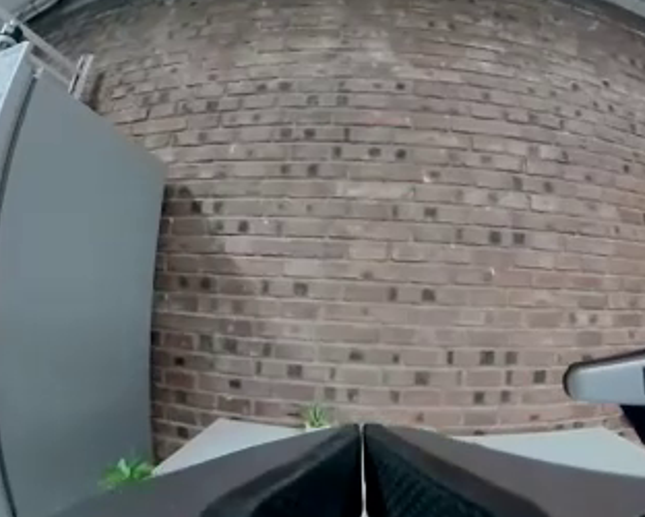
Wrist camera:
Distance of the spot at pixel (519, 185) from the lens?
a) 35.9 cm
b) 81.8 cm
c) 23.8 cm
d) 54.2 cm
b)
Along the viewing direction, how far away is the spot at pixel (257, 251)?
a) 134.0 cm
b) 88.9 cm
b)
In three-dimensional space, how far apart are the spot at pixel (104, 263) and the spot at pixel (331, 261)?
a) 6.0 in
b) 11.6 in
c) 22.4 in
c)
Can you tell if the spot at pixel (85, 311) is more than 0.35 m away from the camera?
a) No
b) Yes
b)
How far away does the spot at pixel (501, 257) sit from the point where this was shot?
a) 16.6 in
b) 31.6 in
b)
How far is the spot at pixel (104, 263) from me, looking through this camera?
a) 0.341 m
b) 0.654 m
b)
